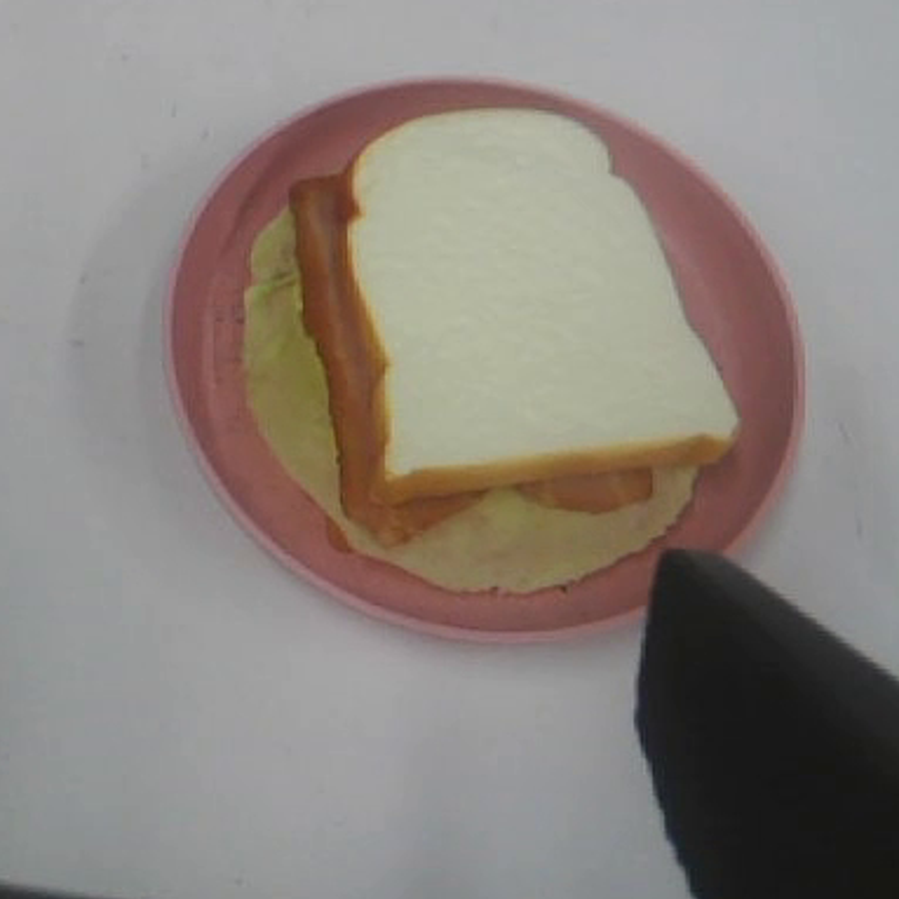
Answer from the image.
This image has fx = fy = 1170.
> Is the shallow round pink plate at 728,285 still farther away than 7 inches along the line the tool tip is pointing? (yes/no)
yes
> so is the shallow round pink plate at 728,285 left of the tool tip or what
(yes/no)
no
